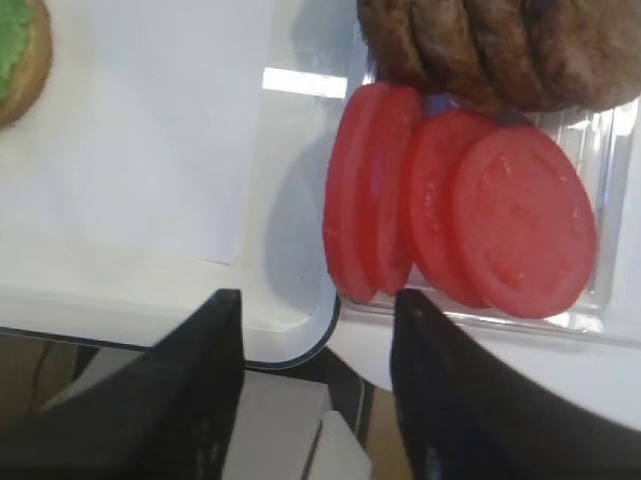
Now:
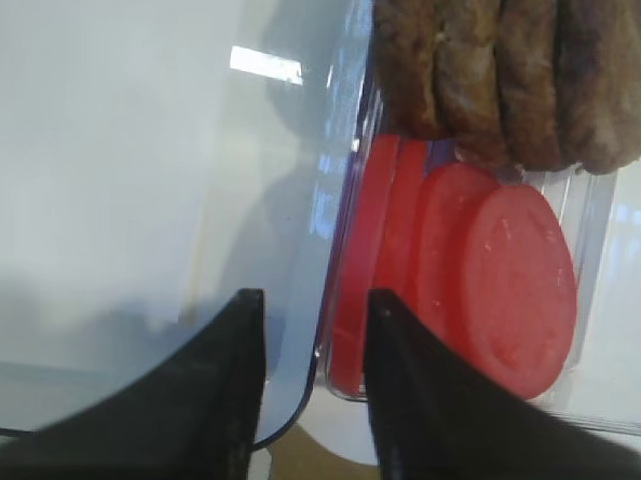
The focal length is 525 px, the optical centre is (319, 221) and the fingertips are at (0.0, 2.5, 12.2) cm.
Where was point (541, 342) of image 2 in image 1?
[552, 271]
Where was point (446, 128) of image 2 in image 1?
[435, 78]
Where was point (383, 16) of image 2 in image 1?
out of view
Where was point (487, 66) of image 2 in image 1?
[454, 16]
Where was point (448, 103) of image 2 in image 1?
[428, 52]
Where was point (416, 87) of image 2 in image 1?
[394, 41]
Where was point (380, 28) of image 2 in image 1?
out of view
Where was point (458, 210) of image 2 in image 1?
[455, 150]
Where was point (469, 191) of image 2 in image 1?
[466, 133]
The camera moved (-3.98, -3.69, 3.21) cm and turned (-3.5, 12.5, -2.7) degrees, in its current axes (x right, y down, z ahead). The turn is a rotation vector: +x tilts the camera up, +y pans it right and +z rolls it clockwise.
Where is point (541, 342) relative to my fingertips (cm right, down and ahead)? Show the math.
In image 1: (552, 271)
Lens distortion: small
Corrected for the turn = (552, 271) rotated by (3.5, -12.5, 2.7) degrees = (423, 244)
Shift in x = 423 - 541 = -118 px
Pixels from centre = 423 - 319 = 104 px
Depth = (focal length * move right - pixels from centre * move ahead) / shift = (525 * (-3.98) - 104 * 3.21) / (-118) = (-2089.5 - 333.84) / (-118) = -2423.34 / (-118) = 20.5 cm
Right of the camera = (x - centre x) * depth / focal length = (541 - 319) * 20.5 / 525 = 8.7 cm
Down from the camera = (y - centre y) * depth / focal length = (342 - 221) * 20.5 / 525 = 4.7 cm
From the fingertips = (right, down, depth) - fingertips = (8.7, 4.7, 20.5) - (0.0, 2.5, 12.2) = (8.7, 2.2, 8.3) cm
Between the fingers? no
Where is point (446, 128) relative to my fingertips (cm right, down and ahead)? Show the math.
In image 1: (435, 78)
Lens distortion: small
Corrected for the turn = (435, 78) rotated by (3.5, -12.5, 2.7) degrees = (327, 50)
Shift in x = 327 - 446 = -119 px
Pixels from centre = 327 - 319 = 8 px
Depth = (focal length * move right - pixels from centre * move ahead) / shift = (525 * (-3.98) - 8 * 3.21) / (-119) = (-2089.5 - 25.68) / (-119) = -2115.18 / (-119) = 17.8 cm
Right of the camera = (x - centre x) * depth / focal length = (446 - 319) * 17.8 / 525 = 4.3 cm
Down from the camera = (y - centre y) * depth / focal length = (128 - 221) * 17.8 / 525 = -3.2 cm
From the fingertips = (right, down, depth) - fingertips = (4.3, -3.2, 17.8) - (0.0, 2.5, 12.2) = (4.3, -5.7, 5.6) cm
Between the fingers? no
